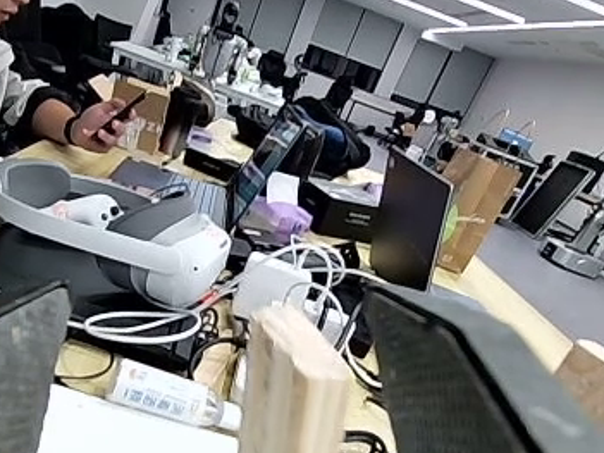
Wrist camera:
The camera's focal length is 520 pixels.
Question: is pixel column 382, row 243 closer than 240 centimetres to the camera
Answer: yes

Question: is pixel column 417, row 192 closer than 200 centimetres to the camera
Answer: yes

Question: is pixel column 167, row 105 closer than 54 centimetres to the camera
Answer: no

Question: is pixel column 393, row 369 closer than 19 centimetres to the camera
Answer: yes

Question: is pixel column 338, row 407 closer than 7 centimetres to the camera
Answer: no

